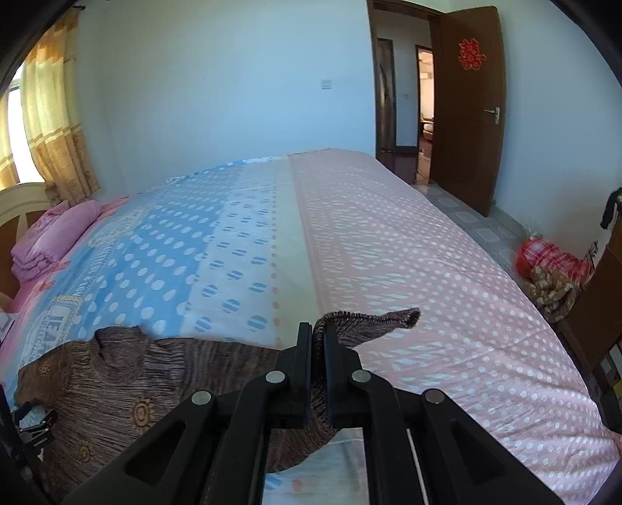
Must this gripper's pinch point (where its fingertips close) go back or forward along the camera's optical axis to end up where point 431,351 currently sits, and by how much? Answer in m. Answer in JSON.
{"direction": "forward", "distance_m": 0.141}

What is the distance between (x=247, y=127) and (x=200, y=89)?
0.587 meters

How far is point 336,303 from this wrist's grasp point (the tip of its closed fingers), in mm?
231

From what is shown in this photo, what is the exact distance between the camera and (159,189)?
3.364 ft

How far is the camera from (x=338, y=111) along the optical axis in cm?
175.1

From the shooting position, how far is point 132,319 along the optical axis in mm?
354

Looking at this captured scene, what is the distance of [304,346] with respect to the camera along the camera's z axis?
0.099m

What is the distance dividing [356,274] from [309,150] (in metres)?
1.862

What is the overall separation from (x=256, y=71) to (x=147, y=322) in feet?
6.671

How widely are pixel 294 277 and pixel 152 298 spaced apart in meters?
0.292

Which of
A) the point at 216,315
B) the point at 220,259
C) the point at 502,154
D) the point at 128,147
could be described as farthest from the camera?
the point at 128,147

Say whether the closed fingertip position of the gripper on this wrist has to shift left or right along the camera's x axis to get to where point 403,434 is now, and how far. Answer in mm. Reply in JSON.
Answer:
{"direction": "right", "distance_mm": 24}

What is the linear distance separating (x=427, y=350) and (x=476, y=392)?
9.1cm

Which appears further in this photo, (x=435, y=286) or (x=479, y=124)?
(x=479, y=124)

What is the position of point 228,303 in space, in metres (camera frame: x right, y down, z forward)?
(-0.138, 0.060, 0.370)

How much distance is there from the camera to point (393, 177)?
2.617 ft

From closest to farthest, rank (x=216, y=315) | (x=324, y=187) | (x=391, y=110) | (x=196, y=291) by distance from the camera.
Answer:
(x=216, y=315)
(x=196, y=291)
(x=324, y=187)
(x=391, y=110)

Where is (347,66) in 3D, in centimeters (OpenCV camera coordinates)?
(28.9, -172.5, 149.1)

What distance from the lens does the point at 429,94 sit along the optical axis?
3.047m

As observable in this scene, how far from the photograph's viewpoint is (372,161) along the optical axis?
0.968m

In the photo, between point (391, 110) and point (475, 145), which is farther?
point (391, 110)

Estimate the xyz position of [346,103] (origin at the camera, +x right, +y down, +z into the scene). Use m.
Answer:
(0.287, -1.432, 1.712)

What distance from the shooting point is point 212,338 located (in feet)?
1.049

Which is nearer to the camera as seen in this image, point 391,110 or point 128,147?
point 128,147

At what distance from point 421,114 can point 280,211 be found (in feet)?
14.307

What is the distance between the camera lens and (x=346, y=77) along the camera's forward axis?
5.120ft

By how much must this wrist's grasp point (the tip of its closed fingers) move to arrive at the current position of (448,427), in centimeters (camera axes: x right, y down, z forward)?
(3.9, 1.1, -7.8)
